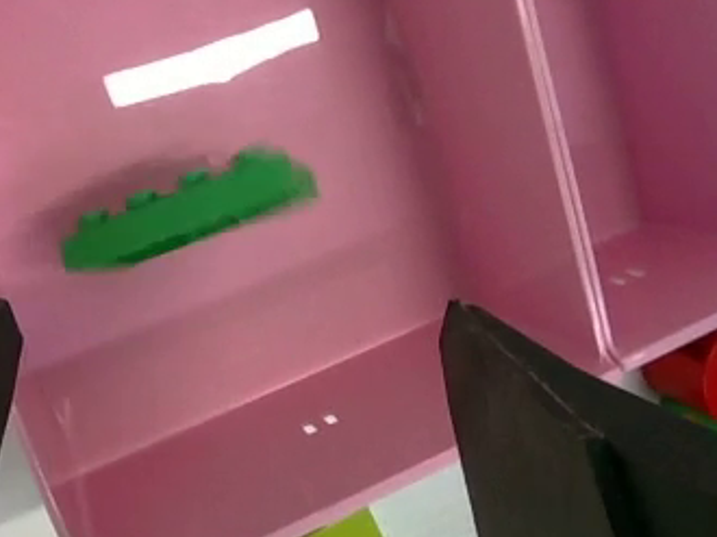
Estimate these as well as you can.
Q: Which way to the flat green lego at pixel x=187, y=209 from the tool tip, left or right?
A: left
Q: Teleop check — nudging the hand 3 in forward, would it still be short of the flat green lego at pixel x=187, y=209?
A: nope
